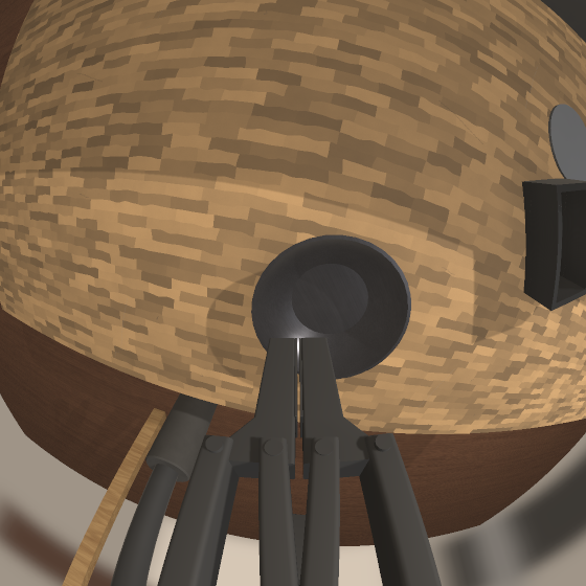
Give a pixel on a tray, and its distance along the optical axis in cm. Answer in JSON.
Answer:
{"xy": [549, 241], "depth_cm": 16.2}

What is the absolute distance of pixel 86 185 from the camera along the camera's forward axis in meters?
0.206

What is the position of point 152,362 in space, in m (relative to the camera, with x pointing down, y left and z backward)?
(0.086, 0.174, -0.286)

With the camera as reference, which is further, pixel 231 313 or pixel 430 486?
pixel 430 486

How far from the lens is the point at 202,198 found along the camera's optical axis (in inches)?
8.27

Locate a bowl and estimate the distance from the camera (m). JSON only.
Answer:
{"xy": [335, 300], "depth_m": 0.235}

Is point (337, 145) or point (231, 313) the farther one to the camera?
point (231, 313)

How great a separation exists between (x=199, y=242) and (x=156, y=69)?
0.597 ft

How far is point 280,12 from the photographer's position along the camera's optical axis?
5.40 inches

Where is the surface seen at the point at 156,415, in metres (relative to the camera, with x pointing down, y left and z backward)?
(0.813, 0.903, -1.452)

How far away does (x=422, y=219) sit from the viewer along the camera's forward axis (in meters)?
0.205

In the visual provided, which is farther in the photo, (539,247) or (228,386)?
(228,386)

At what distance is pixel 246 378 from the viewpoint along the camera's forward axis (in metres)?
0.282

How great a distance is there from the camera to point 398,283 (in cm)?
20.0

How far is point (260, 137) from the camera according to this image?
18.8 cm

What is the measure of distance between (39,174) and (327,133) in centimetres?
35.0

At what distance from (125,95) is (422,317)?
0.373 metres

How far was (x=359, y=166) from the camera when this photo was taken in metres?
0.193

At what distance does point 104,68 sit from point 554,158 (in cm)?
49.7
